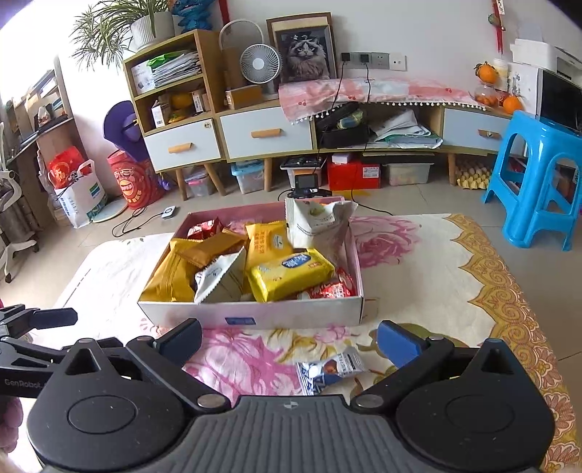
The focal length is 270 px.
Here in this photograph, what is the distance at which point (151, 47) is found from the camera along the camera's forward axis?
76.8 cm

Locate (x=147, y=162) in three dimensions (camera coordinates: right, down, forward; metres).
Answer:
(-0.791, -0.513, 1.255)

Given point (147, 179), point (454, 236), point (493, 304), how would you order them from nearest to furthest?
point (493, 304), point (454, 236), point (147, 179)

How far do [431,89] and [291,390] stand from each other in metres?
1.18

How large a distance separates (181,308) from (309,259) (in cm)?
14.9

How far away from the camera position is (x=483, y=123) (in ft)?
2.75

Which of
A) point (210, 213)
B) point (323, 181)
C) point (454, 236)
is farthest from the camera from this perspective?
point (323, 181)

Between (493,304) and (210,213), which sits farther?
(210,213)

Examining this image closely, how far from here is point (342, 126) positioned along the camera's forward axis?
0.95m

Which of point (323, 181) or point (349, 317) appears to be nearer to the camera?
point (349, 317)

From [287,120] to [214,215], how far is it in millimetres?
741

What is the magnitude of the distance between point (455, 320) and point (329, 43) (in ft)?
4.05

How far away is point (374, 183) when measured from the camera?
1.12m

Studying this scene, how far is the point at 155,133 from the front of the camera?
1030 mm

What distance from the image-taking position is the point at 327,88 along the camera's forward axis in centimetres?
91.5

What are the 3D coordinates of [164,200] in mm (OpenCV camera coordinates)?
(-709, -316, 1363)

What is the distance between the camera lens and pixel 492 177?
0.90 metres

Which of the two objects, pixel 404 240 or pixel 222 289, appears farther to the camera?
pixel 404 240

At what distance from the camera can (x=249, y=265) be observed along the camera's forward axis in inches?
12.09

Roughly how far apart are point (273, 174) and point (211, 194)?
339 millimetres

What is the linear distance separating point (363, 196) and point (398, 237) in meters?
0.78

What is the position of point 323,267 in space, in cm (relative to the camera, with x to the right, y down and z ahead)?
(3.1, 1.1, 27.7)

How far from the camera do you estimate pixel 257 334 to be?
28.3cm
